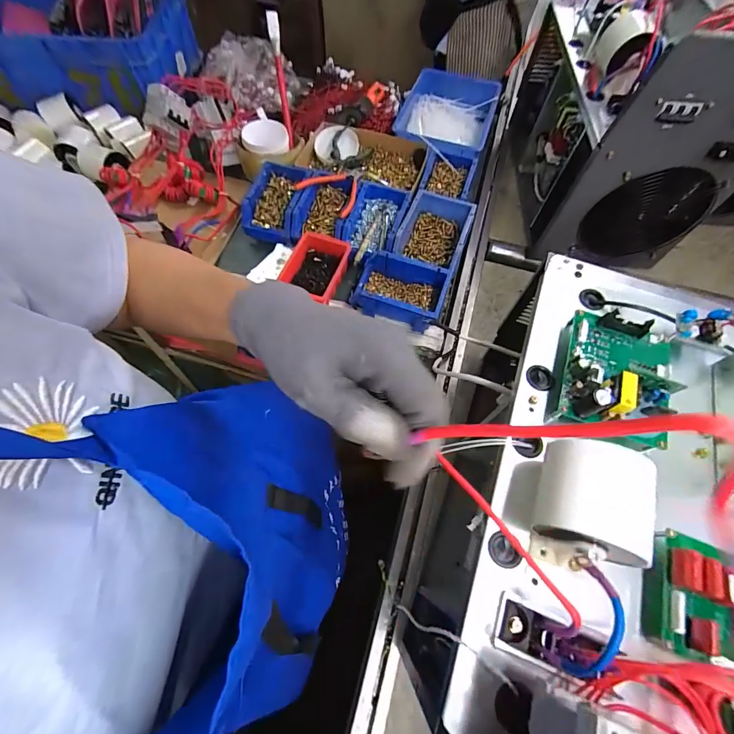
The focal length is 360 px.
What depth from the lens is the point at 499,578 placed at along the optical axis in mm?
305

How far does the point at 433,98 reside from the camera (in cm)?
92.3

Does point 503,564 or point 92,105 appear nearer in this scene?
point 503,564

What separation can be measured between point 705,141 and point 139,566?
83.2 centimetres

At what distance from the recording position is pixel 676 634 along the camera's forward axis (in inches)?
10.67

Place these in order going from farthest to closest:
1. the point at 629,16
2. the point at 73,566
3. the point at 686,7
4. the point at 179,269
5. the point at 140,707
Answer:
the point at 686,7 > the point at 629,16 > the point at 179,269 > the point at 140,707 > the point at 73,566

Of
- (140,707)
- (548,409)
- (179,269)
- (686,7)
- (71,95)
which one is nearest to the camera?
(140,707)

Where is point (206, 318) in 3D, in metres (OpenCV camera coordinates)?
(-0.115, -0.035, 0.258)

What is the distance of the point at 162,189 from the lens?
2.526ft

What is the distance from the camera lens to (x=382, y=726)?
45.5 cm

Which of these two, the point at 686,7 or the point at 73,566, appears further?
the point at 686,7

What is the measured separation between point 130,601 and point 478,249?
2.651 ft

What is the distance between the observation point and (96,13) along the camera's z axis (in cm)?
83.1

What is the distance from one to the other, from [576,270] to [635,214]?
349 millimetres

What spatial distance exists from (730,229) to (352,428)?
1.118 m

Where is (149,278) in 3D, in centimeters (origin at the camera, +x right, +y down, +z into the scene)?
(-17.0, -6.9, 28.3)

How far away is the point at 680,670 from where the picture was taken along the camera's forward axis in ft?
0.694

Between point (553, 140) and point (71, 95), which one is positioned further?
point (71, 95)

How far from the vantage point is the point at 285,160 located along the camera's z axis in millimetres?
768

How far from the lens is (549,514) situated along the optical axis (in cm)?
27.1

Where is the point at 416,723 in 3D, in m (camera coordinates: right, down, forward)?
(0.063, 0.448, 0.454)

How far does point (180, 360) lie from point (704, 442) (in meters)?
0.533

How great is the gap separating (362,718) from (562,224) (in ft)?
2.766
